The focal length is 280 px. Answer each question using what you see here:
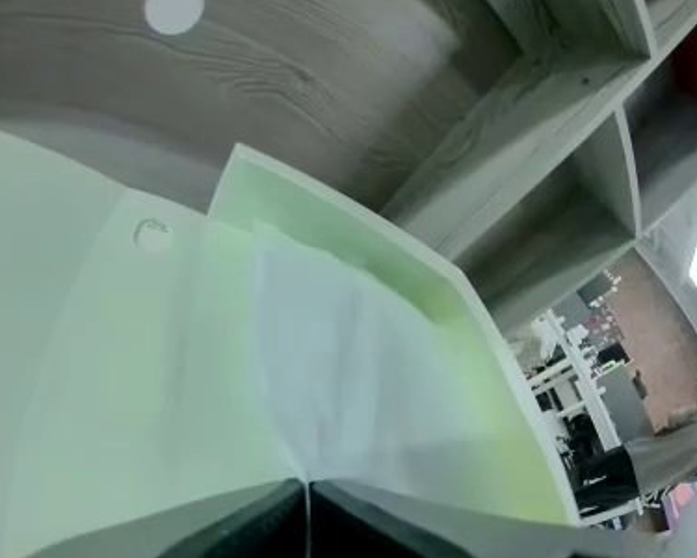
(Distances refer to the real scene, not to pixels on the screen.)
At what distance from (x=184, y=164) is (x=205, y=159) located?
33 mm

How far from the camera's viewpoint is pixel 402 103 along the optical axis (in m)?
0.292

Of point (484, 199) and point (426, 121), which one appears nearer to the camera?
point (484, 199)

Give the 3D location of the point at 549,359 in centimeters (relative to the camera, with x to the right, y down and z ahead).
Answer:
(195.4, 67.4, 238.2)

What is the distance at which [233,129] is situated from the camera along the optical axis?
0.267 meters

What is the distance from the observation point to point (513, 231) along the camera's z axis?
0.461m

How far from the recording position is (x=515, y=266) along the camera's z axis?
18.36 inches

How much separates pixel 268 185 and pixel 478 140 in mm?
239

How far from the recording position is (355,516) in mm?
64

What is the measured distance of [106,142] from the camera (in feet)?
0.617

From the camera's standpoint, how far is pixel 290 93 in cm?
26.1

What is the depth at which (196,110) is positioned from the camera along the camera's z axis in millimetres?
243

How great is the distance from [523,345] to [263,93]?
2793 millimetres

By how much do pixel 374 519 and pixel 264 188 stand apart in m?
0.174

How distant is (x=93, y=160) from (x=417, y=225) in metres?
0.308

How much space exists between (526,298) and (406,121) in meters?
0.329

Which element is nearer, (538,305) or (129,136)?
(129,136)

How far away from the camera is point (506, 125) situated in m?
0.267

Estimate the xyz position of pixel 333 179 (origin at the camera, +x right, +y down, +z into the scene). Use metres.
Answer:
(-0.016, -0.118, 0.336)

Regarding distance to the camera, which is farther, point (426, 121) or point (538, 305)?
point (538, 305)

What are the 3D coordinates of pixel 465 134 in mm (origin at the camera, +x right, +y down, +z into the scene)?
(130, -163, 304)

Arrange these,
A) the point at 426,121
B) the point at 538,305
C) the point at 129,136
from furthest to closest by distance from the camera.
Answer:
the point at 538,305, the point at 426,121, the point at 129,136

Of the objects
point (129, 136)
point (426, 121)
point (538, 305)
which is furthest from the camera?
point (538, 305)
